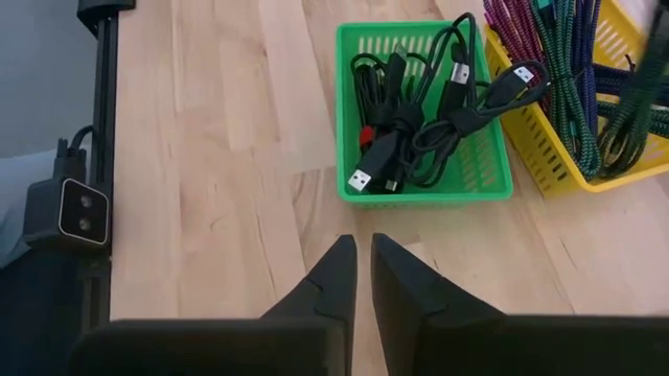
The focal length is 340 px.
In the wrist view, the vertical jog that puts the tool tip in line with the yellow basket @ (619,38) is 3 in up.
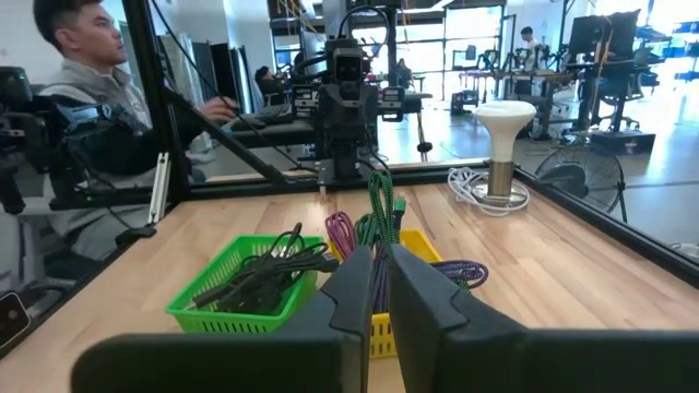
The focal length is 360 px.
In the wrist view, the vertical jog that puts the tool tip in line with the green basket @ (200,321) is 6 in down.
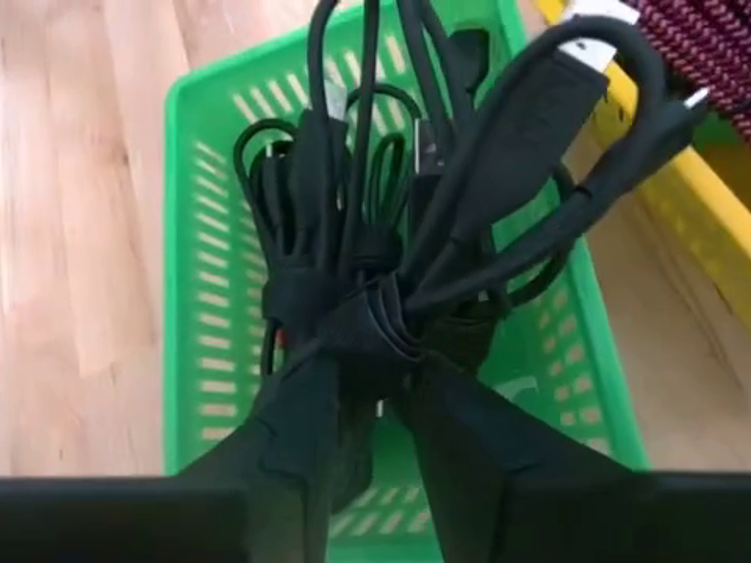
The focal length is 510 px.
In the wrist view, the vertical jog that puts the tool tip in line with the yellow basket @ (747,252) is 1 in up.
